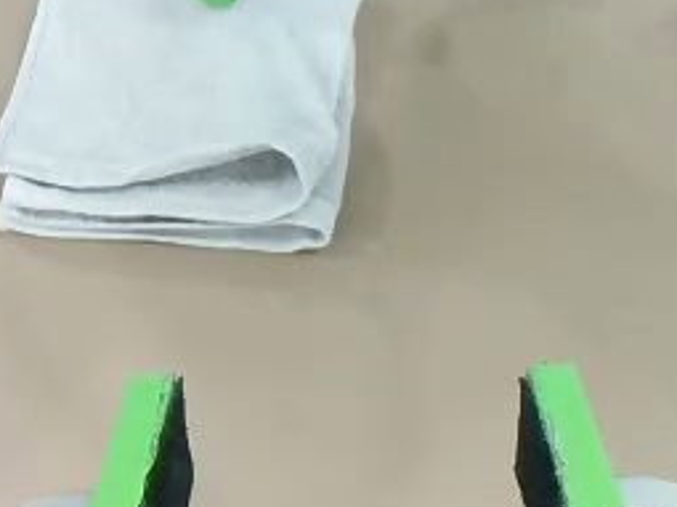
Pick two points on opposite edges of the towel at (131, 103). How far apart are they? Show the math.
Physical size ≈ 19.1 cm
Opposite edges: (12, 97), (351, 114)
Size in the image = √((351 − 12)² + (114 − 97)²) = 339 px
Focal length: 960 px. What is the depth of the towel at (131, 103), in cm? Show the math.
Distance = focal length × physical size ÷ size in the image = 960 × 19.1 ÷ 339 = 54.1 cm
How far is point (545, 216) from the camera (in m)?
0.49
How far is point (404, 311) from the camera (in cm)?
46.3
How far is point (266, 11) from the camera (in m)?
0.56
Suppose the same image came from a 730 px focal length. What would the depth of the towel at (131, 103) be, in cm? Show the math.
Distance = focal length × physical size ÷ size in the image = 730 × 19.1 ÷ 339 = 41.1 cm
